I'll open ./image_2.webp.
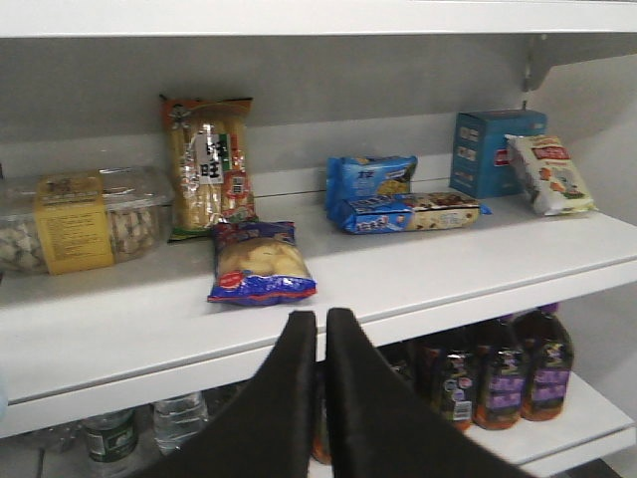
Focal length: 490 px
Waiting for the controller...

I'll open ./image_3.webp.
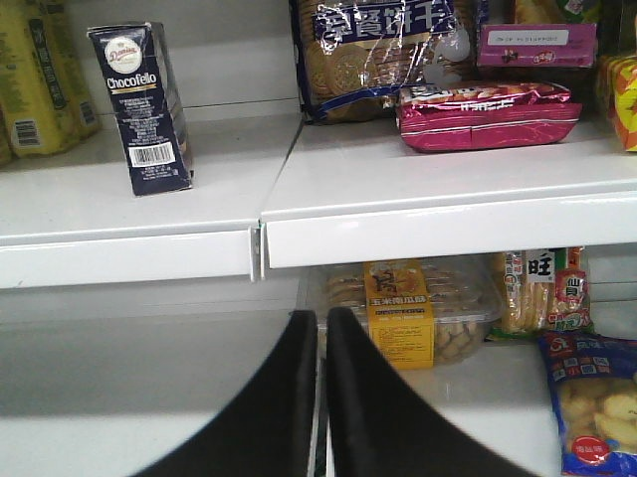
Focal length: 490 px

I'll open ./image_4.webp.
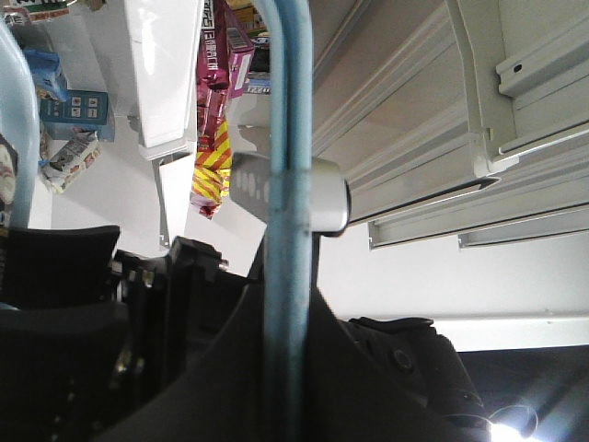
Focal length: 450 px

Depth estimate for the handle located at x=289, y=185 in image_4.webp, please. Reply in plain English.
Looks like 8.7 cm.
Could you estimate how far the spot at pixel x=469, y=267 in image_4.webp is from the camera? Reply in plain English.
It's roughly 152.9 cm from the lens.
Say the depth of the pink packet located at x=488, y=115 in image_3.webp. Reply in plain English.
I'd say 35.0 cm.
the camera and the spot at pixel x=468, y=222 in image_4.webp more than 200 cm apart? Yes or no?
No
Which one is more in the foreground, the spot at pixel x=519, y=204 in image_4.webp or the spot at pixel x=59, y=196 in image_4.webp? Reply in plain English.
Should be the spot at pixel x=519, y=204 in image_4.webp.
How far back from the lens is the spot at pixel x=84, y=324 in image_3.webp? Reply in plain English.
Around 77.0 cm.
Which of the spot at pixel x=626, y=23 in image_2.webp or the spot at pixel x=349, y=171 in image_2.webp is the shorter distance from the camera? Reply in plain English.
The spot at pixel x=626, y=23 in image_2.webp, I think.
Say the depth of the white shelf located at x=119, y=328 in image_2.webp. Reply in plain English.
Approximately 49.0 cm.
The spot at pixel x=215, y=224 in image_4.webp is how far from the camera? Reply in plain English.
Approximately 136.4 cm.
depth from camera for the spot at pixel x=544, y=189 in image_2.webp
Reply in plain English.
The spot at pixel x=544, y=189 in image_2.webp sits about 77.9 cm away.
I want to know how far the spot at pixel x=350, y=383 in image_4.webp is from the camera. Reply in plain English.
That's 7.2 cm.
